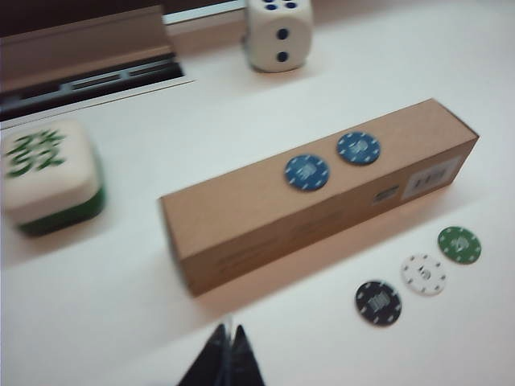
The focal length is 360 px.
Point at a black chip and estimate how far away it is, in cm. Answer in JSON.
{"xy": [378, 302], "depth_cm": 31.8}
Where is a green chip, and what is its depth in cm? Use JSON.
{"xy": [459, 245], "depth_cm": 34.9}
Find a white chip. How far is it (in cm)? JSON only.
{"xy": [424, 274], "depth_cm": 33.2}
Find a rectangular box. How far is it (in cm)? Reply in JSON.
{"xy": [322, 197], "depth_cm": 30.4}
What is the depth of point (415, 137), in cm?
34.4
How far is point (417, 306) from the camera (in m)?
0.32
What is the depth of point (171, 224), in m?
0.29
